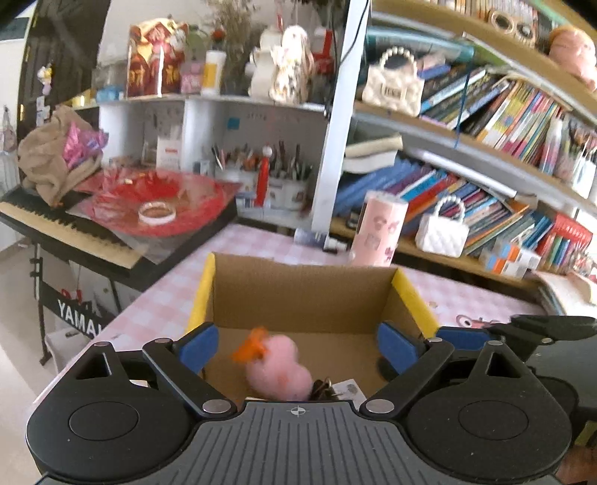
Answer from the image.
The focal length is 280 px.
Give me the depth of the yellow cardboard box seen at (414, 299). Use centimeters.
30.3
Which is further into the scene, the spot at (105, 217) or the spot at (192, 127)?
spot at (192, 127)
For the spot at (450, 291) and the spot at (348, 336), which is farther from the camera?
spot at (450, 291)
Can you see whether the spot at (485, 230) or the spot at (291, 289) is farther from the camera?
spot at (485, 230)
Estimate how far from the lens the spot at (393, 168) is. Use centimeters.
62.3
How far are the yellow cardboard box seen at (414, 299) and the spot at (450, 291) from each other? Use centimeters.
33.0
